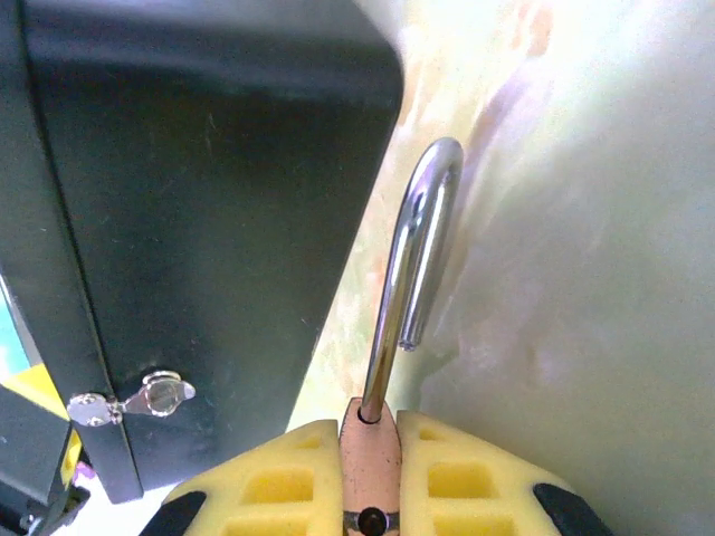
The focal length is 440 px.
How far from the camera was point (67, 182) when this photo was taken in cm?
8.4

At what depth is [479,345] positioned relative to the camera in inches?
3.27

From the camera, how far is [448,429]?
82 millimetres

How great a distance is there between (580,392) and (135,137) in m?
0.089

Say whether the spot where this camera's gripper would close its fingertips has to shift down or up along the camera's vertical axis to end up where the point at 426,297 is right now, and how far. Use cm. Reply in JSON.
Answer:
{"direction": "up", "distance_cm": 3.1}

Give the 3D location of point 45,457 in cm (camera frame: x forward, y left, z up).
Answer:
(19.4, 14.2, -8.5)

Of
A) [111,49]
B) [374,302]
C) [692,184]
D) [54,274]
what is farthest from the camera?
[374,302]

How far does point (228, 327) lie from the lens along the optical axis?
0.139 metres

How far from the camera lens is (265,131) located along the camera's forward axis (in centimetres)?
9.1

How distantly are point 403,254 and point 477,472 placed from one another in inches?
1.50

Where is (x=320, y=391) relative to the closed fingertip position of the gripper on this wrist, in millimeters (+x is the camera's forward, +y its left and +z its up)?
(79, 18, -12)

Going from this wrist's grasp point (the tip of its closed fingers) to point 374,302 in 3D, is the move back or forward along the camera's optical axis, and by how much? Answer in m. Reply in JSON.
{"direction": "forward", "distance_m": 0.029}

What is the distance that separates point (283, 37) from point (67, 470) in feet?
0.744

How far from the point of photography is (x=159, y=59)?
0.245 ft

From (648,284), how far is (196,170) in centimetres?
8.3

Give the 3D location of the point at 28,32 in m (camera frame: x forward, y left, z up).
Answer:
(0.067, 0.051, 0.037)

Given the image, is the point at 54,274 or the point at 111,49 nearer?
the point at 111,49

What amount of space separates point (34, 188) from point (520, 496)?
99 mm

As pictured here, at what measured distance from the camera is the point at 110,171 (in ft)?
0.279

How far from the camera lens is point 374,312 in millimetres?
122

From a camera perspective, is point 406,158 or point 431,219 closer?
point 431,219

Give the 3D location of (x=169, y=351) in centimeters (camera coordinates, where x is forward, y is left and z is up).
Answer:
(13.6, 6.0, -2.6)

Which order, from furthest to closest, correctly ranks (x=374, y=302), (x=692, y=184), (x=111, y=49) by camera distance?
(x=374, y=302) → (x=111, y=49) → (x=692, y=184)

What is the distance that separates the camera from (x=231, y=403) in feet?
0.595

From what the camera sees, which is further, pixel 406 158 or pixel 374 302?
pixel 374 302

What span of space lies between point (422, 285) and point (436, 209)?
1.7 cm

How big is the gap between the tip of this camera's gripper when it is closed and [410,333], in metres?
0.024
